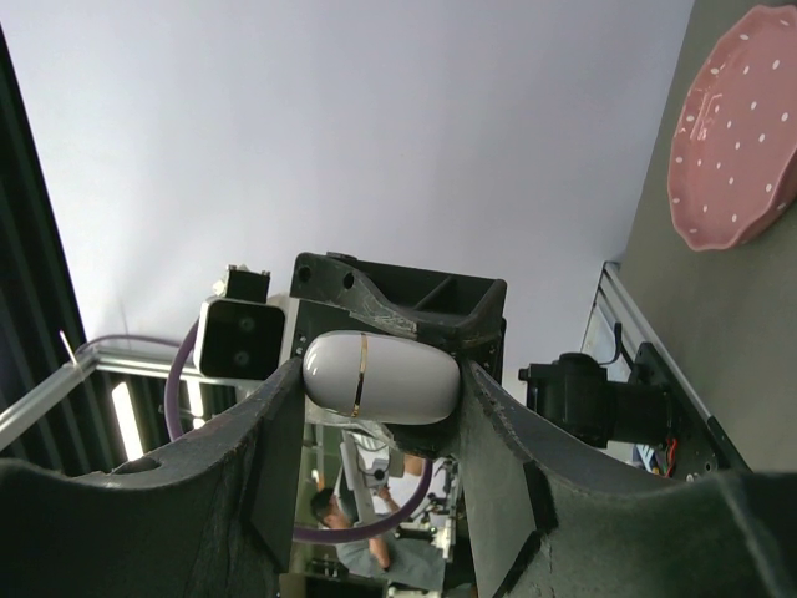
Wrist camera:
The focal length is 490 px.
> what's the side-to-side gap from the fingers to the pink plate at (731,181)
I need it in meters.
right by 0.297 meters
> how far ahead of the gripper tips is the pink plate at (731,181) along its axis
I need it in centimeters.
approximately 27.3 centimeters
